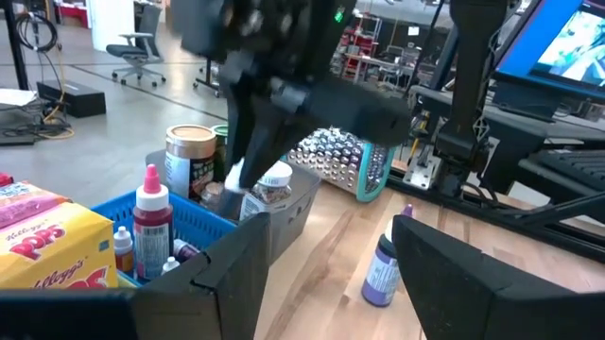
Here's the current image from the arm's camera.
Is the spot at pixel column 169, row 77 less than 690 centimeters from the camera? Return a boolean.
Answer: true
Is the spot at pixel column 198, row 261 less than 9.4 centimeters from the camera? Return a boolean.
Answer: true
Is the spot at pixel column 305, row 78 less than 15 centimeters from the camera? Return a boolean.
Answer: false
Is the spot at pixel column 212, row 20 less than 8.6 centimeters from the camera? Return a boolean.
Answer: false
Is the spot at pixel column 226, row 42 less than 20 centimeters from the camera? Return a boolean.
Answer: true
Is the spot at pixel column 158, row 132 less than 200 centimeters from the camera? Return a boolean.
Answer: false
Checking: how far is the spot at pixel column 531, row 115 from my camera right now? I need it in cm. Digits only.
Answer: 86.9
